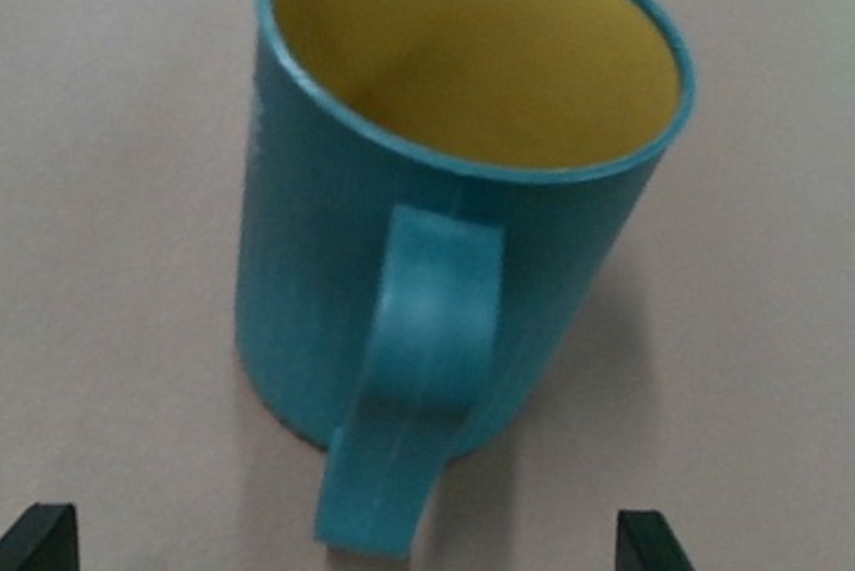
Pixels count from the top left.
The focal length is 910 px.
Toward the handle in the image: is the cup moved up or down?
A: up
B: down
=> B
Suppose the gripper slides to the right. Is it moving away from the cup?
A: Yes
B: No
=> B
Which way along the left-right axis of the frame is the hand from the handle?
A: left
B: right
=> A
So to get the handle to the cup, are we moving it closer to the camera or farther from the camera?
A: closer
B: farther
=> B
